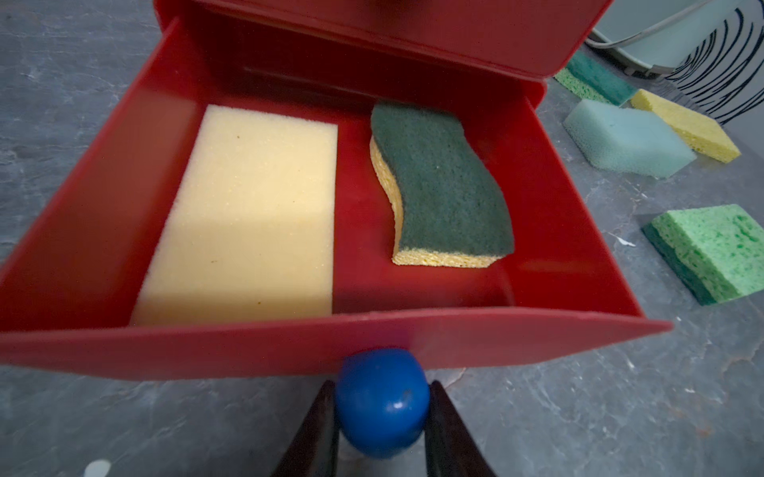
Query: In the real world, how wide is the wavy green-topped sponge located at <442, 181>? (Unit: centimeters) A rough figure will do. Spell it out.
Result: Seven centimetres.
Query: Which is the more distant of the yellow sponge located at <243, 215> and the blue knob?
Result: The yellow sponge.
Query: Say the depth of the wavy green-topped sponge located at <442, 181>. (Unit: centimeters) A rough figure will do. Spell it out.
Result: Sixteen centimetres.
